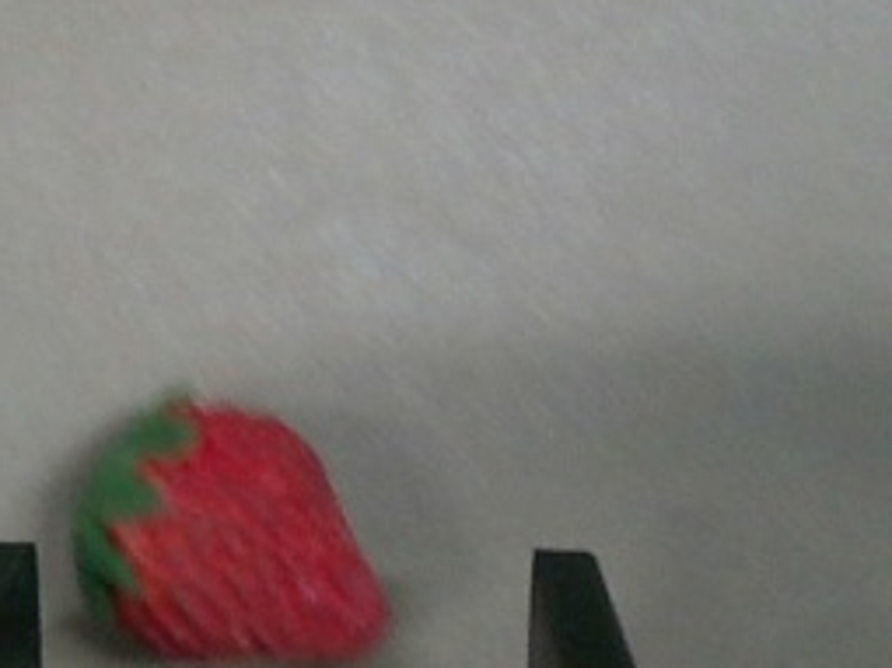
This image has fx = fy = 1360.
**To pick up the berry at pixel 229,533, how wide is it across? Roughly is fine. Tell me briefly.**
Looks like 34 mm.

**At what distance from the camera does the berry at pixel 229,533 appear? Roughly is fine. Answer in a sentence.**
It's about 165 mm away.

